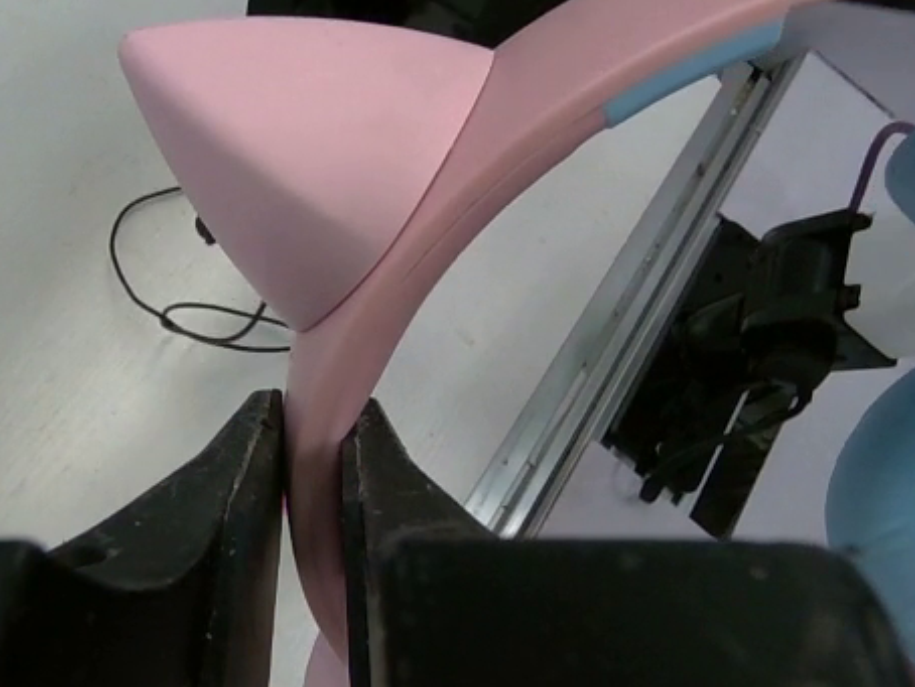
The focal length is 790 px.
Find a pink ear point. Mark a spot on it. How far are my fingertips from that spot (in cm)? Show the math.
Where the fingertips would meet: at (317, 413), depth ~ 14.9 cm
Pink ear point: at (305, 133), depth ~ 10.4 cm
Ahead = object depth - fingertip depth = 10.4 - 14.9 = -4.5 cm
Right of the fingertips ~ 0.0 cm
Down from the fingertips ~ -4.2 cm
Distance = sqrt(ahead**2 + right**2 + down**2) = sqrt((-4.5)**2 + 0.0**2 + (-4.2)**2) = 6.2 cm
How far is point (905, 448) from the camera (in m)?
0.174
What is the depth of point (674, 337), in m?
0.538
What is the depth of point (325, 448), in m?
0.123
